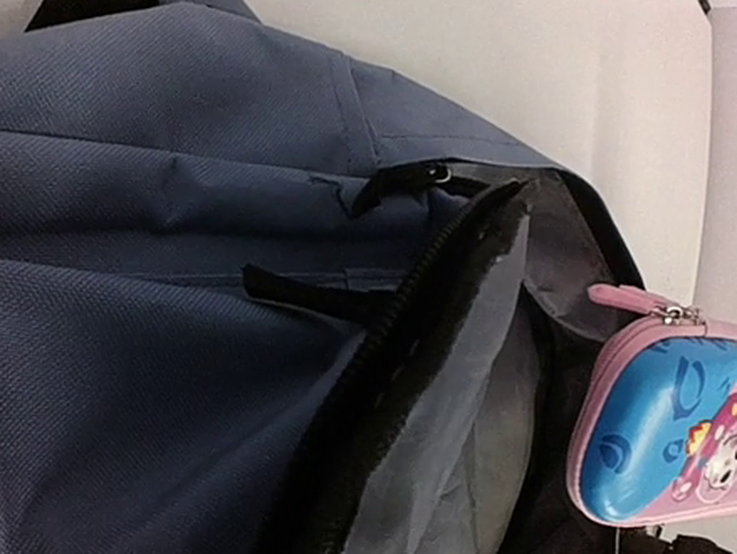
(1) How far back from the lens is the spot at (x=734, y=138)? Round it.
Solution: 73 cm
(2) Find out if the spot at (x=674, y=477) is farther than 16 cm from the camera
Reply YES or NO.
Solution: YES
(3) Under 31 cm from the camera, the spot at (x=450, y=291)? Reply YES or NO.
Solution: YES
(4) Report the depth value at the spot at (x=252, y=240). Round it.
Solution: 17 cm
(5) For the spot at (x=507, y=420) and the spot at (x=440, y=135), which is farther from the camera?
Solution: The spot at (x=507, y=420)
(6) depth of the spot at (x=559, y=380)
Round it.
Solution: 34 cm
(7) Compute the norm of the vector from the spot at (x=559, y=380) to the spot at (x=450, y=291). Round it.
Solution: 24 cm
